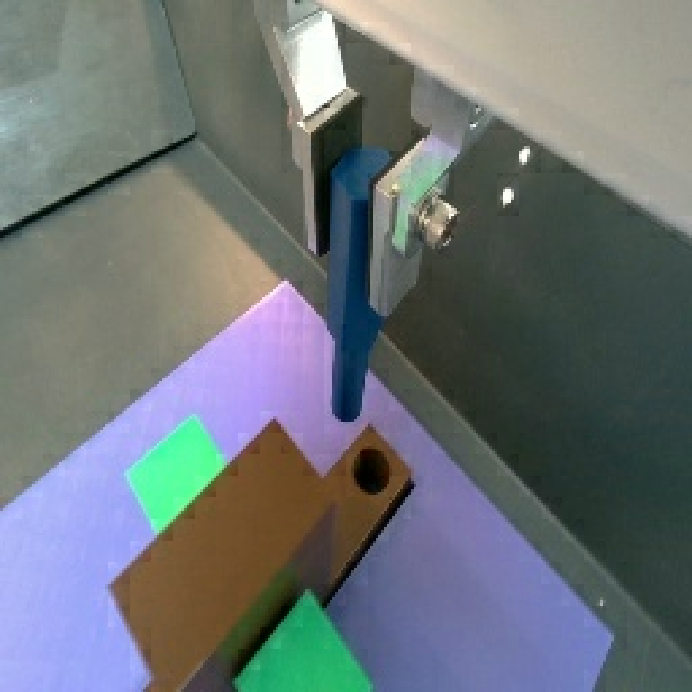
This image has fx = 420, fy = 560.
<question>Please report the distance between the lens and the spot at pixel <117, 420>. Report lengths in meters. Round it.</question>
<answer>0.23 meters</answer>
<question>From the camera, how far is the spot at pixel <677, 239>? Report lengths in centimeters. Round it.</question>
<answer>20 centimeters</answer>
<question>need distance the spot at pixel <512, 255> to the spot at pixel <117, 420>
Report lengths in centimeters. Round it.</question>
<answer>24 centimeters</answer>
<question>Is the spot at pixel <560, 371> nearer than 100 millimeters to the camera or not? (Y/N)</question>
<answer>N</answer>
